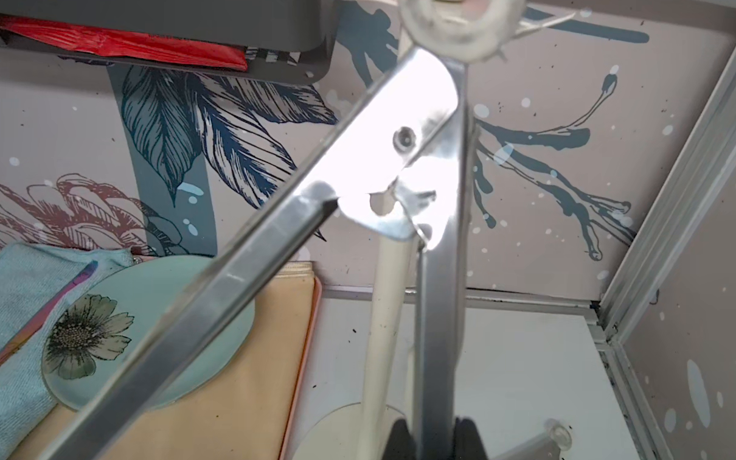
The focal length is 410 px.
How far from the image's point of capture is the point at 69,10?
10.07 inches

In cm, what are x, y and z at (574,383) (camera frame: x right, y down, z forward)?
(25.5, 17.6, 48.0)

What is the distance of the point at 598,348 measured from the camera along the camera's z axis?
535 mm

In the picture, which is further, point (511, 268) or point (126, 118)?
point (511, 268)

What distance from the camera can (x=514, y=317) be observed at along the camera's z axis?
0.550 metres

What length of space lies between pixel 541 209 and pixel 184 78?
46.2cm

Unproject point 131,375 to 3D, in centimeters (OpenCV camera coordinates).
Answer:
(-4.6, 2.7, 9.1)

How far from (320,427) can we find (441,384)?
397 millimetres

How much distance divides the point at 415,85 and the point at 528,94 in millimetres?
427

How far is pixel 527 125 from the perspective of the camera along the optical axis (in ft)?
1.532

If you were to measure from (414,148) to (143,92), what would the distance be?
1.647 feet

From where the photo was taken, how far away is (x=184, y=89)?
1.583ft

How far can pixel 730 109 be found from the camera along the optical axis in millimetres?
364

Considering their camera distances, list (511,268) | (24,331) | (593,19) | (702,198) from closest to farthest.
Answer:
(593,19)
(702,198)
(24,331)
(511,268)

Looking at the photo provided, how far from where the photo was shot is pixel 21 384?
17.87 inches

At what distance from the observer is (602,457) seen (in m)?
0.418

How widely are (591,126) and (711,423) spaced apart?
336 mm

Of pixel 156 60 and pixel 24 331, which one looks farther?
pixel 24 331

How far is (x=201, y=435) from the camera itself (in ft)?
1.398

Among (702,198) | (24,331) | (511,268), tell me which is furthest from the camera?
(511,268)

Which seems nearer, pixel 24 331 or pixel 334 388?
pixel 334 388

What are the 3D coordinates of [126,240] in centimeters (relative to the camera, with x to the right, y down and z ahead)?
(-31.0, 1.0, 59.6)

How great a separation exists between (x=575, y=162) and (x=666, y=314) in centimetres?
21.9
